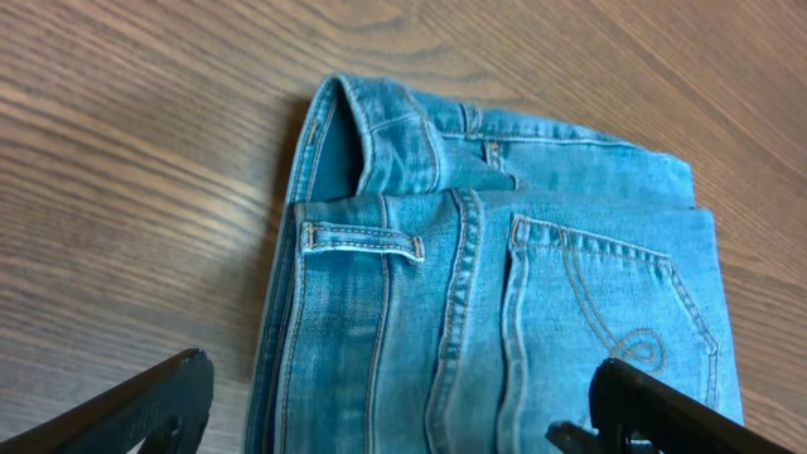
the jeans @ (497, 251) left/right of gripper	right
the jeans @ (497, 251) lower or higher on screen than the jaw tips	higher
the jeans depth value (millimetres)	194
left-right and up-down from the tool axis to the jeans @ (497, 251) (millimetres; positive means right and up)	44, -23
